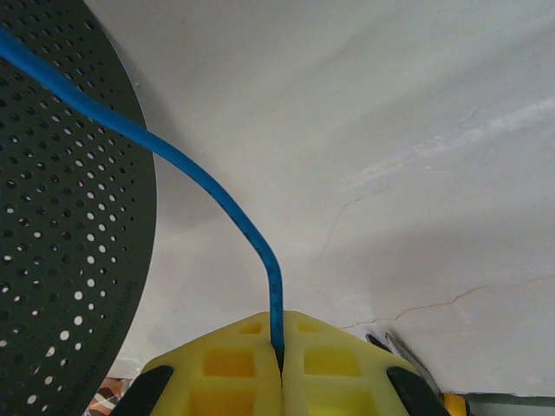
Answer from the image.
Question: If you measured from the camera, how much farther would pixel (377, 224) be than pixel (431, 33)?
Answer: roughly 47mm

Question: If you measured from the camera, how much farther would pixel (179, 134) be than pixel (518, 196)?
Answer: roughly 34mm

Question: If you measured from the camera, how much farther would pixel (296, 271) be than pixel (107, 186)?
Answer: roughly 72mm

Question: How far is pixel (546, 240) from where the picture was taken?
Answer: roughly 116mm

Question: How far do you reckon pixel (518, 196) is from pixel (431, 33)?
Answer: roughly 60mm

